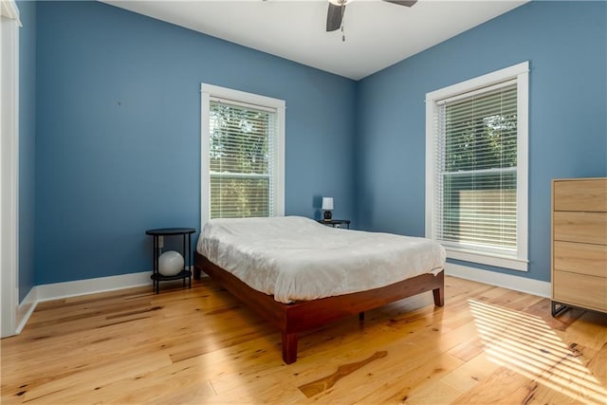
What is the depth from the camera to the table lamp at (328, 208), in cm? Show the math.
Opposite edges: (327, 196), (327, 220)
Physical size across the line of sight ≈ 34.3 cm
Apparent size = 220 - 196 = 24 px
Focal length ≈ 290 px
Depth = focal length * physical size / apparent size = 290 * 34.3 / 24 = 414.5 cm
